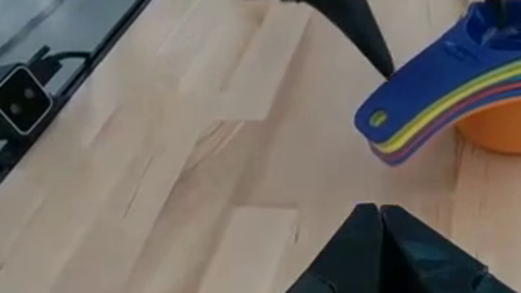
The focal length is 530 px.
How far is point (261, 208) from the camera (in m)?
0.33
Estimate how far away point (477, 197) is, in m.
0.30
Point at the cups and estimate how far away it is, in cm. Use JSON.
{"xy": [502, 81], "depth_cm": 27.1}
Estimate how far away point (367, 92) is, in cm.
38.9
